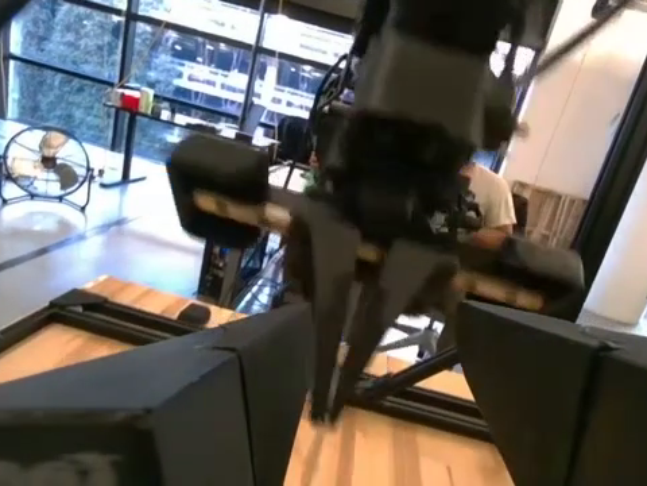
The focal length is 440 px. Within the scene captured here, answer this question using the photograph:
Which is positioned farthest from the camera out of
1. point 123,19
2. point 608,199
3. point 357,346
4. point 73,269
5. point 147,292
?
point 123,19

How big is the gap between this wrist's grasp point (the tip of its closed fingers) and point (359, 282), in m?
0.08

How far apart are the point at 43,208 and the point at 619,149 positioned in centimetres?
395.0

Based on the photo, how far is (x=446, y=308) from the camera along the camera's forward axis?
19.4 centimetres

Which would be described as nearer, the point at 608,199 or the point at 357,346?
the point at 357,346

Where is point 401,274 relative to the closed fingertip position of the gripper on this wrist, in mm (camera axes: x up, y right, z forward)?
(7, 15, 65)

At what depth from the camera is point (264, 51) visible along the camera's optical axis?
4.54m

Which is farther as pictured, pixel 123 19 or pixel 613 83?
pixel 123 19

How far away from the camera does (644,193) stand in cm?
360.6

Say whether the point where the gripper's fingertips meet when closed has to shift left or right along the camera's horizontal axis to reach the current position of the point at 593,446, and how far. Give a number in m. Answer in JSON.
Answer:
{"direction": "right", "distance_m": 0.018}

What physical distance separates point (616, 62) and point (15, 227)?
17.225ft

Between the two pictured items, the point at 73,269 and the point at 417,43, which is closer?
the point at 417,43

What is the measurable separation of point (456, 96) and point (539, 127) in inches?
188.17

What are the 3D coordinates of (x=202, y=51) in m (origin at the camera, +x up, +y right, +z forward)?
(1.967, -1.238, 4.571)

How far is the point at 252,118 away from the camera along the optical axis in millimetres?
4675

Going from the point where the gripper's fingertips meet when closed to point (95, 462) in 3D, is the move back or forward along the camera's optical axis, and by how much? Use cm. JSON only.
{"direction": "back", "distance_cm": 7.2}

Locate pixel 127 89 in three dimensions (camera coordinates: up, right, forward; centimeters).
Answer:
(150.8, -192.8, 440.1)

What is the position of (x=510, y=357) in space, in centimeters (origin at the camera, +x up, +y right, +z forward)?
(-2.0, 3.4, 7.6)

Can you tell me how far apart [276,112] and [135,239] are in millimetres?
2089

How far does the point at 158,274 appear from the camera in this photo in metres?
2.92

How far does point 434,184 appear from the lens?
185 millimetres

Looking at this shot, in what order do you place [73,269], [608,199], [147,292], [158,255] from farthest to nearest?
[158,255]
[73,269]
[147,292]
[608,199]

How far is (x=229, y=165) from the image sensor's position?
0.620ft

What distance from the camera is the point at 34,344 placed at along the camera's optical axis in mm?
634

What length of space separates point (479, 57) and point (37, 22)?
5.80 metres

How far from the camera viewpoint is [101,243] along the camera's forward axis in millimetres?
3188

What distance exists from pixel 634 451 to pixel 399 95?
0.15 m
